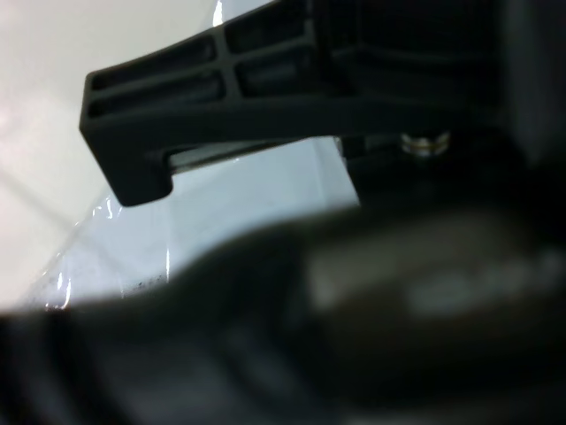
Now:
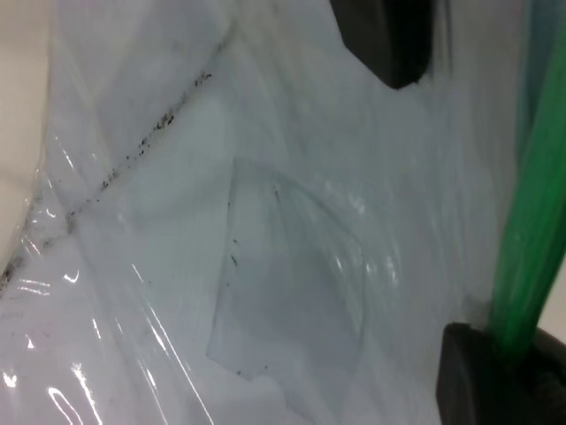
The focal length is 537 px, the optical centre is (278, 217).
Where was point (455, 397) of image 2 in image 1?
on the gripper
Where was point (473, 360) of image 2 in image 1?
on the gripper
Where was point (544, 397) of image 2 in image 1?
on the gripper
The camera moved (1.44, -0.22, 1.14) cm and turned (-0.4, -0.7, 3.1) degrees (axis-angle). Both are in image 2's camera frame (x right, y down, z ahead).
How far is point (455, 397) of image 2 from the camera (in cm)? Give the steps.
In image 1: it moves with the camera, so can't triangulate
Depth by eye: about 10.8 cm
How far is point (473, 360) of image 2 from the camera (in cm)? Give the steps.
In image 1: it moves with the camera, so can't triangulate
Depth by eye: about 10.6 cm
